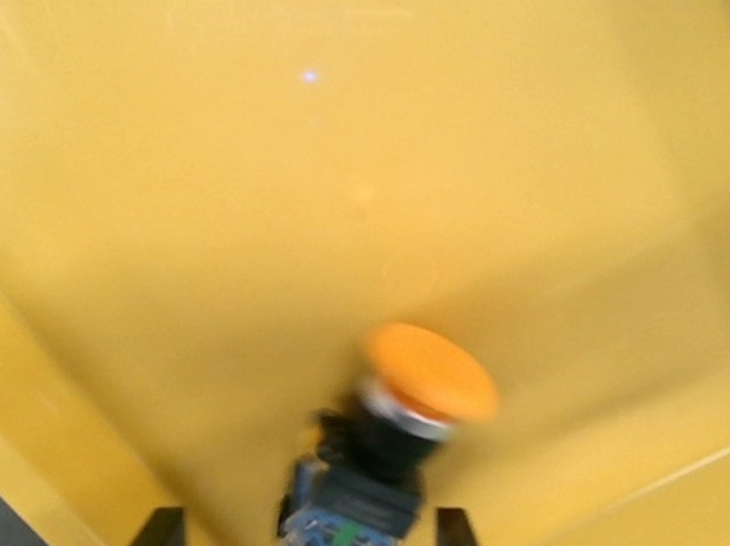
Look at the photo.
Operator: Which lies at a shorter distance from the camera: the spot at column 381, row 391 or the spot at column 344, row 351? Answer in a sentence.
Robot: Comparing the spot at column 381, row 391 and the spot at column 344, row 351, the smaller distance from the camera belongs to the spot at column 381, row 391.
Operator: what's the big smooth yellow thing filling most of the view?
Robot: Looks like the inside of a yellow bin or tray
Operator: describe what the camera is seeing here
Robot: A slightly blurry view into a yellow bin or tray, with an orange-capped push button near the bottom between two dark gripper tips.
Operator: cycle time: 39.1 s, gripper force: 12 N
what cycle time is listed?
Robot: 39.1 s
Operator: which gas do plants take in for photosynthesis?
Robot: Carbon dioxide
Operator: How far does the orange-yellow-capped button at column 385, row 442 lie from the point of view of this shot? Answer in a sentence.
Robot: The estimated depth of the orange-yellow-capped button at column 385, row 442 from the camera is 16.2 cm.
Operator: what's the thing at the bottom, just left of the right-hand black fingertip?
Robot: It looks like a push button with an orange cap and a black body.
